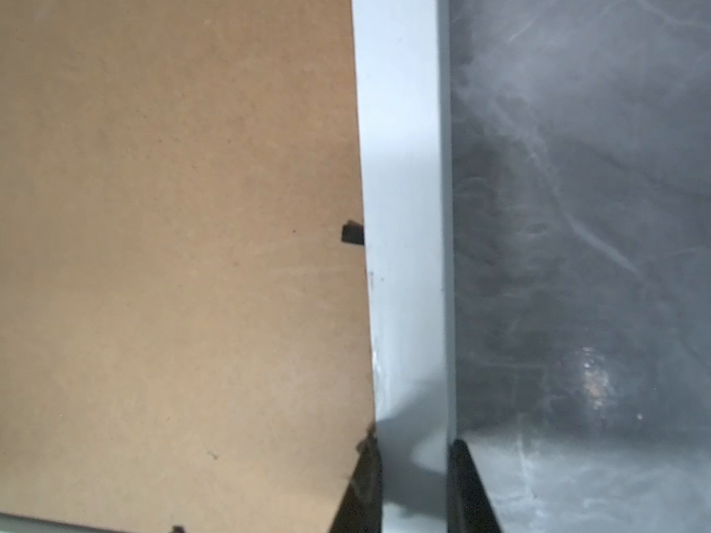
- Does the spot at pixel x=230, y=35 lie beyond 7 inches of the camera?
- no
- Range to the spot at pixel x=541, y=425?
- approximately 4.0 inches
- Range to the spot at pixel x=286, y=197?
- approximately 3.9 inches
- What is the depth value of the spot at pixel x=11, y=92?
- approximately 4.8 inches
